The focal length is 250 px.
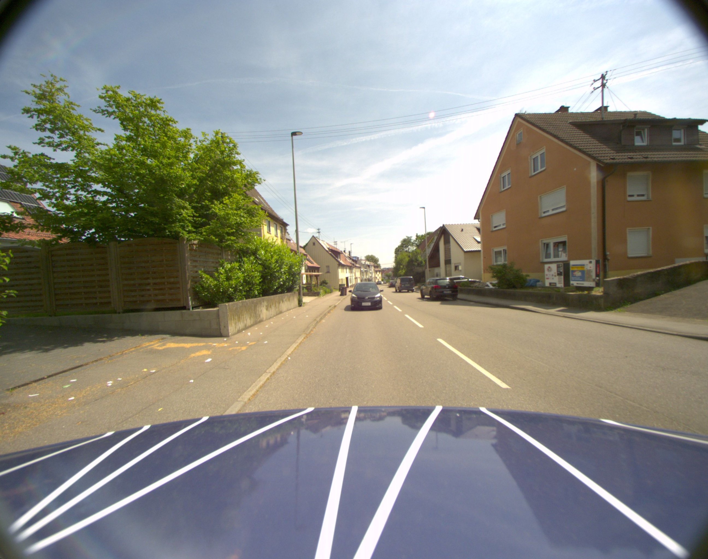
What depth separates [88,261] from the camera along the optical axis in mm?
6806

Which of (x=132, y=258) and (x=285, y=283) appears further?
(x=285, y=283)

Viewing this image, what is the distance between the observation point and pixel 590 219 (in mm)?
12555

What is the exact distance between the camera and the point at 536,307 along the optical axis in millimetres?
11504

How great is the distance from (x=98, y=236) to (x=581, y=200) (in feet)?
66.4

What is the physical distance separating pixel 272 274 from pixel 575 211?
15910 millimetres

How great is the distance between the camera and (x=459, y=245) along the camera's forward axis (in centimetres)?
2910

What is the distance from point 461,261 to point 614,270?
16743mm

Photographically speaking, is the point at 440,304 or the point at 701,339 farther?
the point at 440,304

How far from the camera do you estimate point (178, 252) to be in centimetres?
661

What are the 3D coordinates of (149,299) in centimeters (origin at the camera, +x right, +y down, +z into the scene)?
(-556, 45, 672)

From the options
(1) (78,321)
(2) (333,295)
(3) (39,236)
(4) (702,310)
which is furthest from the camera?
(2) (333,295)

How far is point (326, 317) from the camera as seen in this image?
11.5 m

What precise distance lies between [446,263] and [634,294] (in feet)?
82.3

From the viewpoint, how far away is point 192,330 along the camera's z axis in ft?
21.7

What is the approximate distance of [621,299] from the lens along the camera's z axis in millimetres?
8971

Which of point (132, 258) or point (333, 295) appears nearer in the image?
point (132, 258)

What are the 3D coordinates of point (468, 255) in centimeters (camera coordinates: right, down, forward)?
(1295, -308, 2838)

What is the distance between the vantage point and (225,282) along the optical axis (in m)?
7.52

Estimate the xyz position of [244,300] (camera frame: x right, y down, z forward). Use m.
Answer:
(-4.03, 0.66, 9.06)

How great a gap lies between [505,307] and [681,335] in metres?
6.24

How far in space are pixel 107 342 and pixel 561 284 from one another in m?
15.6

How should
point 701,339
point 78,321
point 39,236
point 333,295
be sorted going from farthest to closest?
point 333,295 > point 78,321 > point 39,236 > point 701,339
